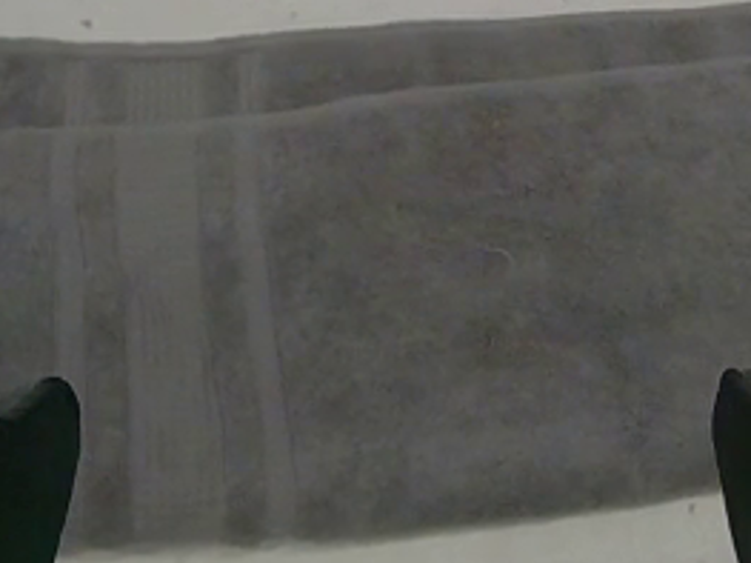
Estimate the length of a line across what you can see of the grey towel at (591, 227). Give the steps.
Real span: about 16.1 cm
Edge pixels: (571, 76), (629, 501)
Span in pixels = sqrt((629 - 571)^2 + (501 - 76)^2) = 429 px
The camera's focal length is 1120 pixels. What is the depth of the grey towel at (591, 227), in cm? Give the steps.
Depth = focal length * real span / span in pixels = 1120 * 16.1 / 429 = 42.0 cm
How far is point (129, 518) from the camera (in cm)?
36.1
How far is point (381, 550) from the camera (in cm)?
36.9
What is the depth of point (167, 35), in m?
0.42
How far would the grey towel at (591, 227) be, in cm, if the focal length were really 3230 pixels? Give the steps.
Depth = focal length * real span / span in pixels = 3230 * 16.1 / 429 = 121.2 cm
